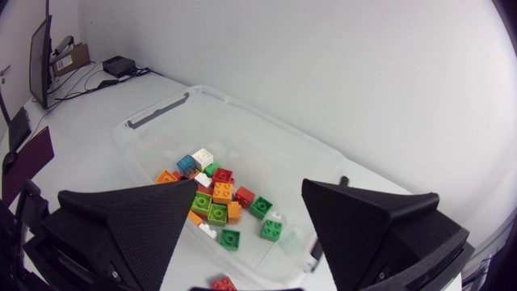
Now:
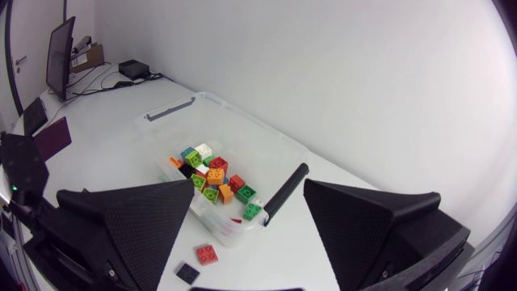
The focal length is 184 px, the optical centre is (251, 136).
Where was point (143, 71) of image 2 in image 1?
[129, 67]
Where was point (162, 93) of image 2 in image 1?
[150, 90]
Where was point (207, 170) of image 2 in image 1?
[209, 182]
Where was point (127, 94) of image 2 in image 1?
[112, 94]
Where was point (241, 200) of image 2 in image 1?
[255, 215]
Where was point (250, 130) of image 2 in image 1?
[265, 131]
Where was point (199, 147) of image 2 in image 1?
[198, 153]
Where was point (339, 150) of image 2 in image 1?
[355, 144]
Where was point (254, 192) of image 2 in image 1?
[270, 205]
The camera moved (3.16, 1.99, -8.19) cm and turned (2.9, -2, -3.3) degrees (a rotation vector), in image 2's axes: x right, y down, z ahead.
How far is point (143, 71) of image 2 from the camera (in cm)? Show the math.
In image 1: (129, 67)
Lens distortion: too large to triangulate
Depth ≈ 83.7 cm
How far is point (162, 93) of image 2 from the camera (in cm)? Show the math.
In image 1: (150, 90)
Lens distortion: too large to triangulate
Depth ≈ 73.1 cm
